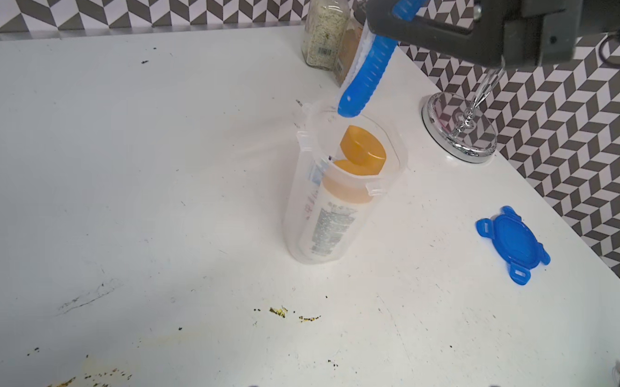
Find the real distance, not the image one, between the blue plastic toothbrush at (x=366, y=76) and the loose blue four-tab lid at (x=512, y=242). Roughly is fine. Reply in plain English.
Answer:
Measured in 3D, the distance from the blue plastic toothbrush at (x=366, y=76) to the loose blue four-tab lid at (x=512, y=242) is 348 millimetres.
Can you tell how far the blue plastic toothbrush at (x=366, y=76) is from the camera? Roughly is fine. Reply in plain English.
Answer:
The blue plastic toothbrush at (x=366, y=76) has a depth from the camera of 209 millimetres.
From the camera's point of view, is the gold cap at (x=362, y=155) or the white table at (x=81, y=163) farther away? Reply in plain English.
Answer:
In this photo, of the white table at (x=81, y=163) and the gold cap at (x=362, y=155), the more distant one is the white table.
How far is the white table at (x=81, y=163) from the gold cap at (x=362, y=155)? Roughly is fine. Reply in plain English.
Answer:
The estimated distance from the gold cap at (x=362, y=155) to the white table at (x=81, y=163) is 259 millimetres.
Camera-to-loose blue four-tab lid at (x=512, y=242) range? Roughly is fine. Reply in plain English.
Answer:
Relative to the camera, the loose blue four-tab lid at (x=512, y=242) sits at a depth of 405 millimetres.
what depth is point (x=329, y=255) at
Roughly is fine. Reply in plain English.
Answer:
Relative to the camera, point (x=329, y=255) sits at a depth of 309 millimetres.
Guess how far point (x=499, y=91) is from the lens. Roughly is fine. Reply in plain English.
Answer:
The distance from the camera to point (x=499, y=91) is 594 millimetres.
